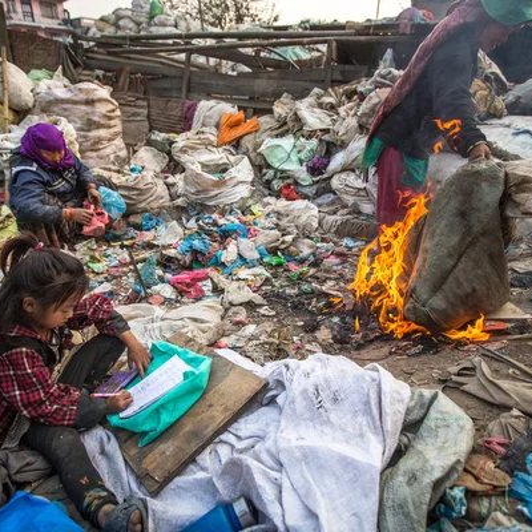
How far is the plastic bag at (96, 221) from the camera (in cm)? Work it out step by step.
Edges: (88, 200), (88, 236)
Real size ≈ 34.0 cm
Size in pixels = 236 - 200 = 36 px
Focal length ≈ 400 px
Distance from the camera = focal length * real size / size in pixels = 400 * 34.0 / 36 = 377.8 cm
